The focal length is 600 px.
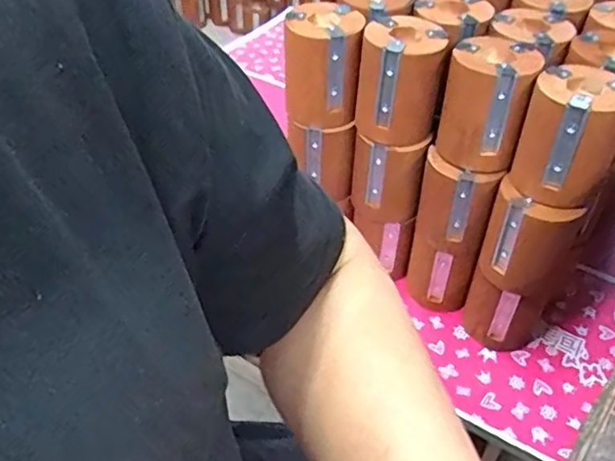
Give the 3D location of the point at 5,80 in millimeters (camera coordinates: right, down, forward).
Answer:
(-68, -34, 136)

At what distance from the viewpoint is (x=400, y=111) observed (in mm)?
577

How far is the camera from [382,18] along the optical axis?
1.923ft

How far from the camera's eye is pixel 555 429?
1.978 ft

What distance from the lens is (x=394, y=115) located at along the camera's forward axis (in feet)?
1.91

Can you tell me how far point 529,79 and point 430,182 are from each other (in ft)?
0.45

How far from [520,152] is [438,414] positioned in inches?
14.81

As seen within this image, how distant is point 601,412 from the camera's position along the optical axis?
37.5 centimetres

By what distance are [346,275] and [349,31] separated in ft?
1.16

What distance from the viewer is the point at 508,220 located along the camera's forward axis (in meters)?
0.56

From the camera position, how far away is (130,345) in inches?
5.50

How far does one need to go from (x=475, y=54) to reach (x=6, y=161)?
481 mm

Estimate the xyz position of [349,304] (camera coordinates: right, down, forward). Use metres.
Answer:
(0.019, 0.034, 0.273)

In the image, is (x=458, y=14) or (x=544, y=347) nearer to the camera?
(x=458, y=14)

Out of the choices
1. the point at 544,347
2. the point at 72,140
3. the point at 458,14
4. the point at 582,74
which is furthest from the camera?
the point at 544,347

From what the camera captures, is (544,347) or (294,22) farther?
(544,347)

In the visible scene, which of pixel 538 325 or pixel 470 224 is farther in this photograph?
pixel 538 325

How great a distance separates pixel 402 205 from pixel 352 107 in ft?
0.39

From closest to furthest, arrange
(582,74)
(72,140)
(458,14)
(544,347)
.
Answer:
(72,140)
(582,74)
(458,14)
(544,347)

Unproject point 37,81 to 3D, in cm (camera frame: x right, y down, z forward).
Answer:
(-6.3, -3.5, 14.0)

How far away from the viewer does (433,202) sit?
619mm

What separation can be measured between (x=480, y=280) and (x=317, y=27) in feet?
1.00

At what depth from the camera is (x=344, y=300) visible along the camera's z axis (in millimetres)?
273
